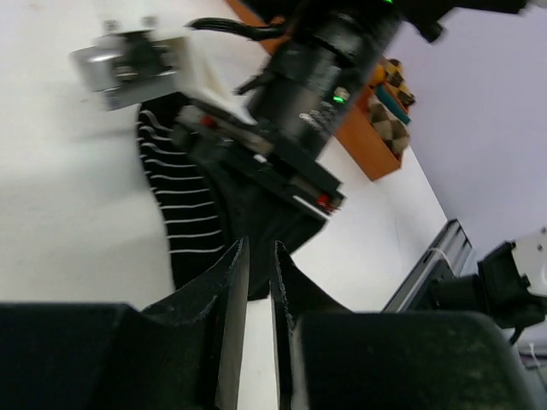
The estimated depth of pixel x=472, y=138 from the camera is 649 mm.
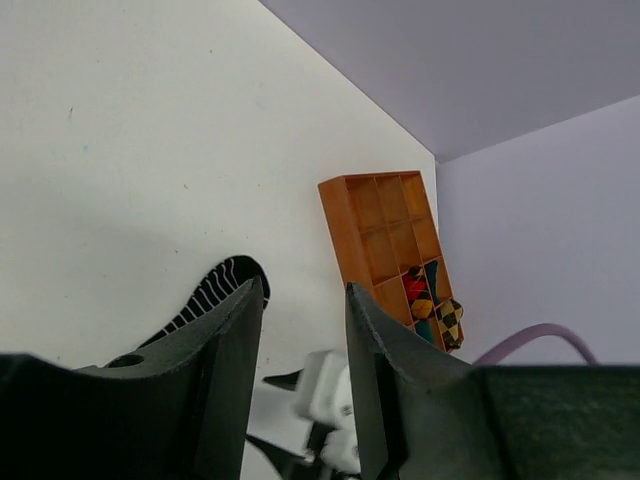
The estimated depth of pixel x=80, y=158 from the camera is 360 mm.
